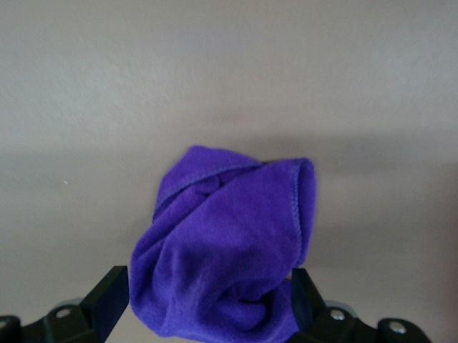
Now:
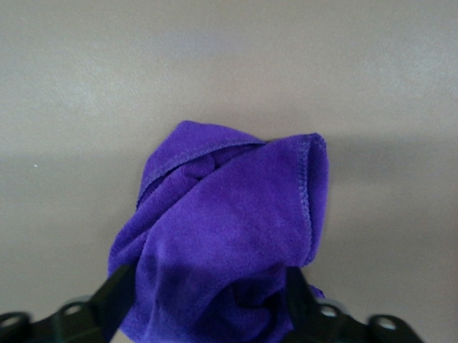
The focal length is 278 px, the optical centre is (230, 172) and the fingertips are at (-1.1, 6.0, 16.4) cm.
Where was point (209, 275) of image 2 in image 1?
[216, 277]
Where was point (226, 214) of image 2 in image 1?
[229, 226]
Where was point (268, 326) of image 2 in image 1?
[264, 318]
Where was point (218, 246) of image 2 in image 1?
[223, 252]
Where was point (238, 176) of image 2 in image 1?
[240, 193]
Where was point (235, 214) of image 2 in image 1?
[237, 225]
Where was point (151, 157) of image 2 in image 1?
[165, 176]
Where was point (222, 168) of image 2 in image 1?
[226, 187]
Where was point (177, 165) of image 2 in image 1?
[188, 184]
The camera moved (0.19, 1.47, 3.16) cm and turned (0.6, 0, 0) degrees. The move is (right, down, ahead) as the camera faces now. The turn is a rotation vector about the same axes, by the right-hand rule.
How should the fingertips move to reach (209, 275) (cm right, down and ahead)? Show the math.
In image 1: (216, 277)
Lens distortion: small
With the camera's turn undone = (216, 277) rotated by (-0.6, 0, 0) degrees = (216, 280)
Shift in x = 216 - 209 = 7 px, too small to triangulate
Depth ≈ 13.8 cm
Right of the camera = (x - centre x) · depth / focal length = (209 - 230) · 13.8 / 278 = -1.0 cm
Down from the camera = (y - centre y) · depth / focal length = (275 - 172) · 13.8 / 278 = 5.1 cm
From the fingertips = (right, down, depth) - fingertips = (-1.0, 5.1, 13.8) - (-1.1, 6.0, 16.4) = (0.1, -0.9, -2.6) cm
Between the fingers? maybe
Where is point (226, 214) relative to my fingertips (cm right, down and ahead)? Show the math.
In image 1: (229, 226)
Lens distortion: small
With the camera's turn undone = (229, 226) rotated by (-0.6, 0, 0) degrees = (229, 229)
Shift in y = 229 - 214 = 15 px
Pixels from centre = 229 - 172 = 57 px
Depth = (focal length · move down - pixels from centre · move ahead) / shift = (278 · 1.47 - 57 · 3.16) / 15 = (408.66 - 180.12) / 15 = 228.54 / 15 = 15.2 cm
Right of the camera = (x - centre x) · depth / focal length = (226 - 230) · 15.2 / 278 = -0.2 cm
Down from the camera = (y - centre y) · depth / focal length = (214 - 172) · 15.2 / 278 = 2.3 cm
From the fingertips = (right, down, depth) - fingertips = (-0.2, 2.3, 15.2) - (-1.1, 6.0, 16.4) = (0.9, -3.7, -1.2) cm
Between the fingers? no
